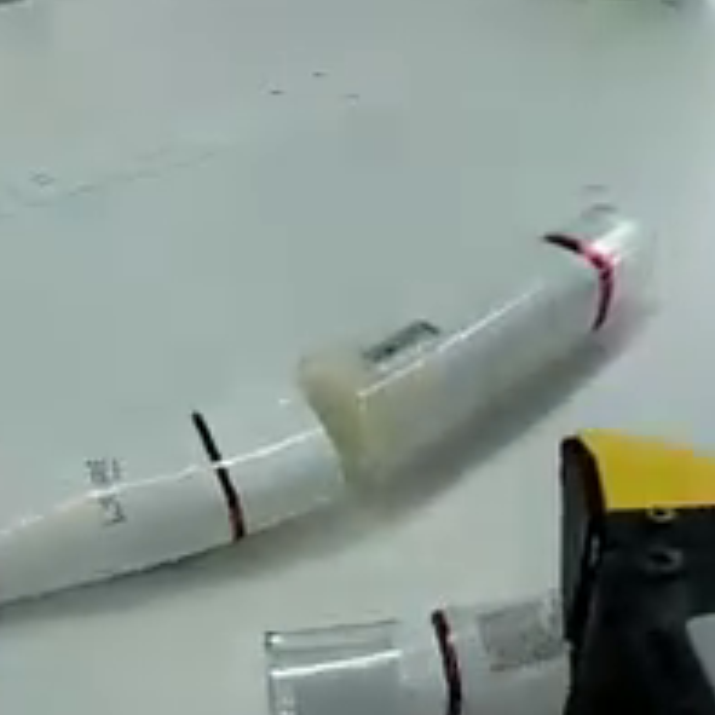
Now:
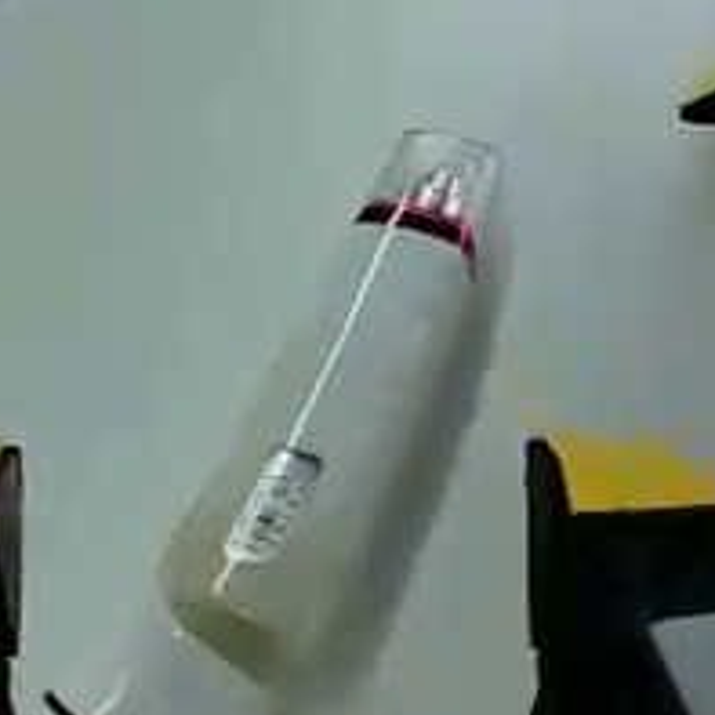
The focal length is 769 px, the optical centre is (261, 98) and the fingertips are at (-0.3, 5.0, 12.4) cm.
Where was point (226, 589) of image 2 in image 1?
[346, 377]
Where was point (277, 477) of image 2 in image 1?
[409, 334]
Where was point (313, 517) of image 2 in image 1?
[415, 388]
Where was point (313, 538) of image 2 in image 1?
[405, 408]
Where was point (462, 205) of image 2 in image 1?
[616, 249]
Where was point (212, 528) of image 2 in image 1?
[351, 343]
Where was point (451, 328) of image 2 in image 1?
[562, 340]
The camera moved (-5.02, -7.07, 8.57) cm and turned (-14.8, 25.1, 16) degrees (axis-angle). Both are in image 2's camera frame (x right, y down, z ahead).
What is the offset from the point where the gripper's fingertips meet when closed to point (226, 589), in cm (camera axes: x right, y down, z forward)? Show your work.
Match in image 1: (346, 377)
Lens distortion: too large to triangulate
Estimated depth: about 13.6 cm
Right of the camera: about -0.7 cm
Down from the camera: about 10.2 cm
From the fingertips = (right, down, depth) - fingertips = (-0.7, 10.2, 13.6) - (-0.3, 5.0, 12.4) = (-0.4, 5.2, 1.2) cm
Between the fingers? no
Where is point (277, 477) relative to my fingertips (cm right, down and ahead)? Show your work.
Match in image 1: (409, 334)
Lens distortion: large, but it mostly cancels out here
Without the rotation = (409, 334) rotated by (14.8, -25.1, -16) degrees = (100, 127)
Shift in y = 127 - 477 = -350 px
Pixels from centre = 127 - 98 = 29 px
Depth = (focal length * move down - pixels from centre * move ahead) / shift = (769 * (-7.07) - 29 * 8.57) / (-350) = (-5436.83 - 248.53) / (-350) = -5685.36 / (-350) = 16.2 cm
Right of the camera: about 0.4 cm
Down from the camera: about 8.7 cm
From the fingertips = (right, down, depth) - fingertips = (0.4, 8.7, 16.2) - (-0.3, 5.0, 12.4) = (0.7, 3.7, 3.8) cm
Between the fingers? no
